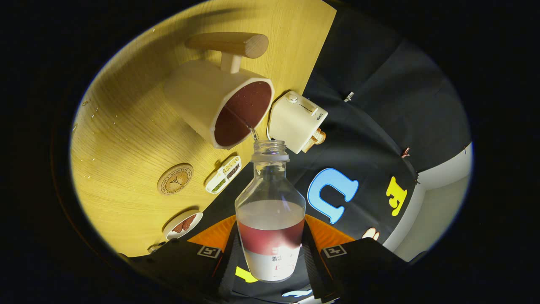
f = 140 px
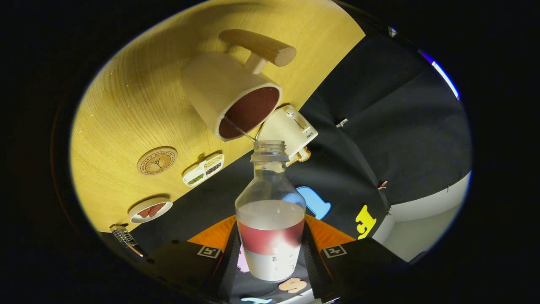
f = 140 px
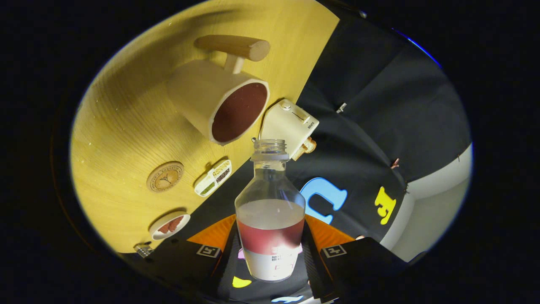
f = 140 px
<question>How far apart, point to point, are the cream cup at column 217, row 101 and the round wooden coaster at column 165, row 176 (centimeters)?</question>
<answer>Around 21.2 cm.</answer>
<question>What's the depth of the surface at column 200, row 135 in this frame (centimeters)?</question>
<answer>I'd say 23.9 cm.</answer>
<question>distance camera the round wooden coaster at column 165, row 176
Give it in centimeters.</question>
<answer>Maybe 19.6 cm.</answer>
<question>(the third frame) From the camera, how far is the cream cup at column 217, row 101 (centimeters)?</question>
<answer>About 8.9 cm.</answer>
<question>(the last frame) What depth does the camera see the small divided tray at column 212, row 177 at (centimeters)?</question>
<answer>It's about 35.9 cm away.</answer>
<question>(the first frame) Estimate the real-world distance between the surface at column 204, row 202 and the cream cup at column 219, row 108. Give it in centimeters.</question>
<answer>It's about 42.0 cm.</answer>
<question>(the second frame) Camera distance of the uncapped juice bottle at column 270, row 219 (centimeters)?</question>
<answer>Around 9.3 cm.</answer>
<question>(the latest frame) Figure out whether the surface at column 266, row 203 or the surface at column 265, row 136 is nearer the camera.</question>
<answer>The closer one is the surface at column 266, row 203.</answer>
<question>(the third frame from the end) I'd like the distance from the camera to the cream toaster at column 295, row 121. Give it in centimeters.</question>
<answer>About 41.3 cm.</answer>
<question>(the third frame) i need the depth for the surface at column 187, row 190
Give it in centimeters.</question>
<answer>29.9 cm from the camera.</answer>
